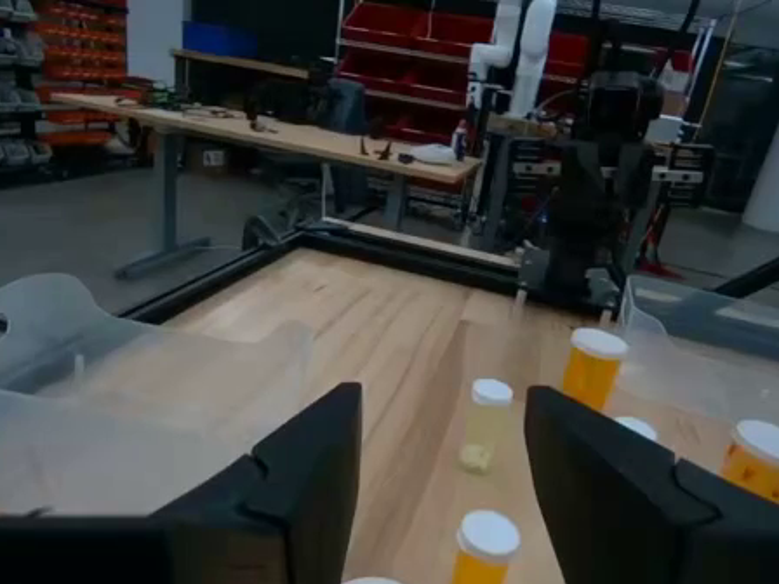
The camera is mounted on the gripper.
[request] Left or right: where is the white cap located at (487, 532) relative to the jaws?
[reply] right
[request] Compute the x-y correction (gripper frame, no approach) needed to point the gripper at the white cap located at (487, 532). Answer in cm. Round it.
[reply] right by 3 centimetres, down by 12 centimetres
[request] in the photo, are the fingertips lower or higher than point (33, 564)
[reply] higher
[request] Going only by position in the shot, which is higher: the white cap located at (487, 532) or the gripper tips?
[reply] the gripper tips
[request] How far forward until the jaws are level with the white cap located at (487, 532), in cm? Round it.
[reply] 11 centimetres
